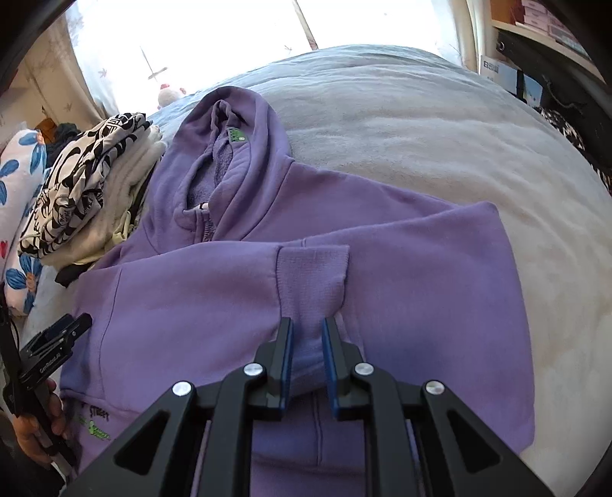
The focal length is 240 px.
Input: Point to the ribbed sleeve cuff.
Output: (312, 274)
Input: Find a pale blue bed cover and give the pixel.
Output: (420, 133)
Input: Give the depth of the spot at pixel (122, 143) relative to the camera. Roughly is fine. Say it as you would aloud.
Output: Twenty-four centimetres.
Input: Less than 6 centimetres between the lens and the spot at pixel (295, 377)?
Output: No.
Input: Locate the hoodie with one point.
Output: (420, 268)
